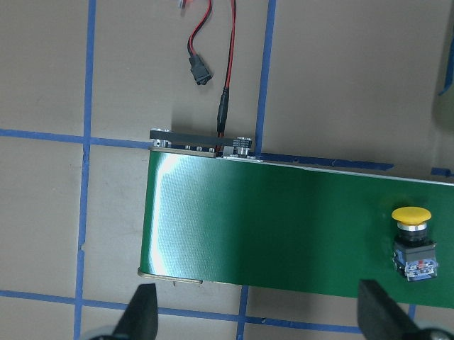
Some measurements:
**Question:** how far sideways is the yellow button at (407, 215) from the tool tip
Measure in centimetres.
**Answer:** right by 18.7 centimetres

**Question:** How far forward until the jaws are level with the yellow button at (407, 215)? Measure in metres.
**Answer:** 0.211 metres

